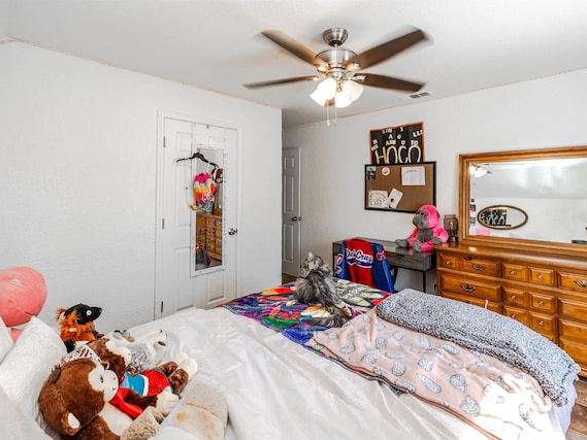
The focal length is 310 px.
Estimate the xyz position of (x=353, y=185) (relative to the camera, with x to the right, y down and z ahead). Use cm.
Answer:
(81, -46, 419)

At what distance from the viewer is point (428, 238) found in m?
3.25

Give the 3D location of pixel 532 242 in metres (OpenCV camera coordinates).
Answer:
(2.18, 0.21, 2.77)

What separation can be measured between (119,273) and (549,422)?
295 cm

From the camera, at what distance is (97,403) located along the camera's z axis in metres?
0.87

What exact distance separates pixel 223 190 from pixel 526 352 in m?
2.87

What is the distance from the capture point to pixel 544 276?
240 centimetres

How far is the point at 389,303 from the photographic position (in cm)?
180

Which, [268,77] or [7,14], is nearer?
[7,14]

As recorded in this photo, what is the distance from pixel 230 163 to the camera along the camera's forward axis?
3456 mm

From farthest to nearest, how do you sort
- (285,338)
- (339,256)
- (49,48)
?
(339,256) > (49,48) > (285,338)

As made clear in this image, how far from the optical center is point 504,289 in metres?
2.59

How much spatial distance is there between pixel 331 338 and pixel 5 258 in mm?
2321

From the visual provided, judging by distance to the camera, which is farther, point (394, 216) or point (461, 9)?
point (394, 216)

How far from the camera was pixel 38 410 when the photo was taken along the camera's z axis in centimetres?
83

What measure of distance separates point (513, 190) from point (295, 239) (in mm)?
3039

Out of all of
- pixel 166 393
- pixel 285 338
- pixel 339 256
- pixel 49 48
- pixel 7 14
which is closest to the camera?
pixel 166 393

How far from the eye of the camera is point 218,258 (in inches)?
134

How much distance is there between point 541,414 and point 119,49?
319cm

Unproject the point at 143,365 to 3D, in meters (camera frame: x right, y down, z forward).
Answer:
(-0.61, 0.59, 1.30)

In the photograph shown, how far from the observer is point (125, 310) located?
9.23 ft

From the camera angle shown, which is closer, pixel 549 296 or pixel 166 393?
pixel 166 393

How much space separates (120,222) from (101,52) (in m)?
1.33
